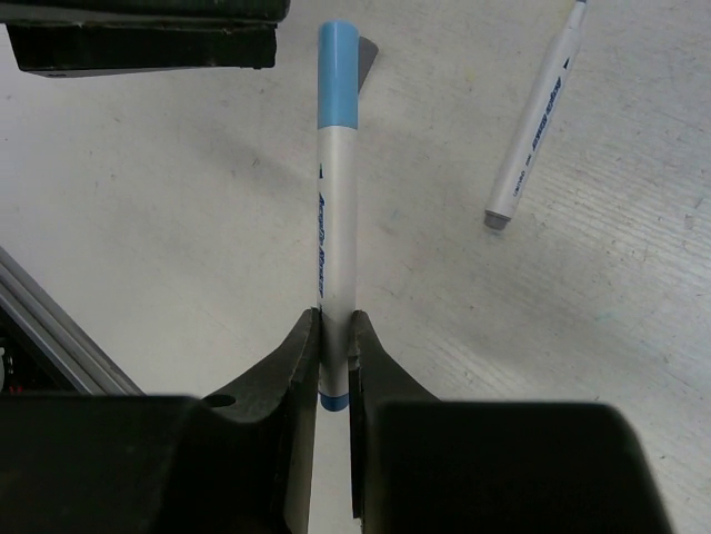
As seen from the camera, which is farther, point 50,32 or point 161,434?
point 50,32

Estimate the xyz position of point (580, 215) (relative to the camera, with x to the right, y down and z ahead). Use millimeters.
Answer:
(105, -27, 201)

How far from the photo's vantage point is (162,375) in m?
0.332

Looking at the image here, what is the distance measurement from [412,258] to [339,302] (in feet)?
0.354

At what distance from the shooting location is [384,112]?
9.52 inches

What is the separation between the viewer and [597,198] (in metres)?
0.198

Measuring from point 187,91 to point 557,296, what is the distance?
0.905ft

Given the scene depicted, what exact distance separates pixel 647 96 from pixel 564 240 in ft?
0.230

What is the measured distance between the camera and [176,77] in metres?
0.311

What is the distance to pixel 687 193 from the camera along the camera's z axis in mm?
183

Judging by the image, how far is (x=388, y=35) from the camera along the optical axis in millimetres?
239

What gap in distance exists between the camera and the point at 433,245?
0.233 m

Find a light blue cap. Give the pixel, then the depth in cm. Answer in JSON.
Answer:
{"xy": [338, 69], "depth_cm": 12.8}

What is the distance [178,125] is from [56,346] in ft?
0.790

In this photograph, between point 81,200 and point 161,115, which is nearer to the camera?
point 161,115

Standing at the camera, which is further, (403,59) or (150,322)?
(150,322)

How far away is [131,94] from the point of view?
33.2 cm

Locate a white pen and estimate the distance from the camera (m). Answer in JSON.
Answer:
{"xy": [333, 234], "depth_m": 0.135}

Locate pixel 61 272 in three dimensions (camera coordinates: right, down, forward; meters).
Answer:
(-0.262, -0.001, 0.384)
